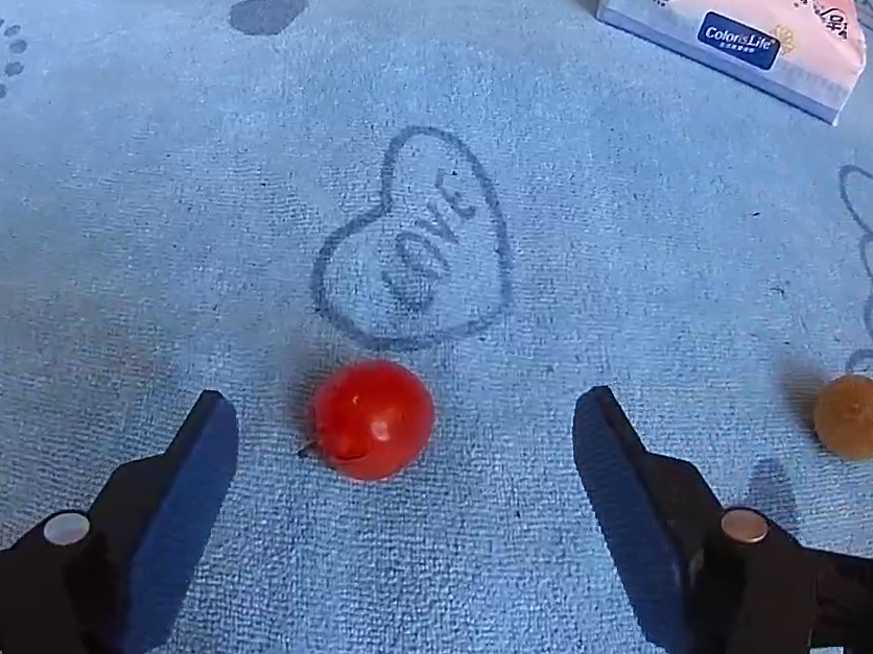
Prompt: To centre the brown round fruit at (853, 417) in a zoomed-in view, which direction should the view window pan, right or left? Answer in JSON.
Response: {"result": "right"}

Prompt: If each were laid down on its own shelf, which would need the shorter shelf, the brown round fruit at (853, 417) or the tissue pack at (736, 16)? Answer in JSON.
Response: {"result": "the brown round fruit"}

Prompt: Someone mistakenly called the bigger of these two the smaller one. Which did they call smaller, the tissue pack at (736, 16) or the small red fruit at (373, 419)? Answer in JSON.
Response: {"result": "the tissue pack"}

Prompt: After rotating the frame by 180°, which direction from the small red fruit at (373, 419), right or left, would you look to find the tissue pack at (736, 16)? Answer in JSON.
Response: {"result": "left"}

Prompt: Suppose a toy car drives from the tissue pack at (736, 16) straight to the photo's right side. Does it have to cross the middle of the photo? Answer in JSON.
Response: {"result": "no"}

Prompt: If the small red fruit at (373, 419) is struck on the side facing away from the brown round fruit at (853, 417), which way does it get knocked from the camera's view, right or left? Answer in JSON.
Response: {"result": "right"}

